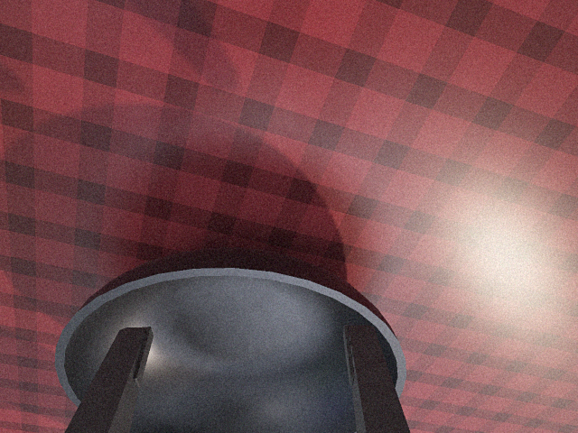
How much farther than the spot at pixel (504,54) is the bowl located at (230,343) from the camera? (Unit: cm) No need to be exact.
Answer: Approx. 7cm.
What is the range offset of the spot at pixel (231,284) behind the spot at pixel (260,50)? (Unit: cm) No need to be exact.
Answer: Approx. 5cm.
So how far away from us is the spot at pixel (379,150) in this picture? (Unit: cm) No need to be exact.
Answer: Approx. 14cm.
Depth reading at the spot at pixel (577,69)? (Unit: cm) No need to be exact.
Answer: Approx. 12cm.
